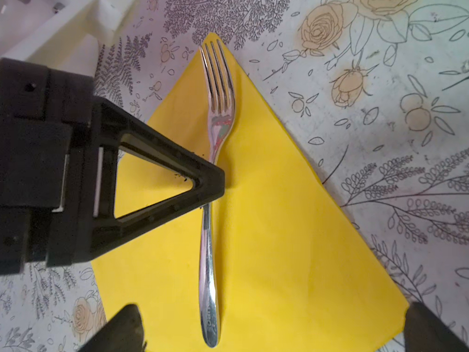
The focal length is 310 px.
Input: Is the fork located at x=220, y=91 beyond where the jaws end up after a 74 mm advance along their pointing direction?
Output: yes
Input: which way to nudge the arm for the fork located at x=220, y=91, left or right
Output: left
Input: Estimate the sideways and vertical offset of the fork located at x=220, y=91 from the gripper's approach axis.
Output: left 32 mm, up 22 mm
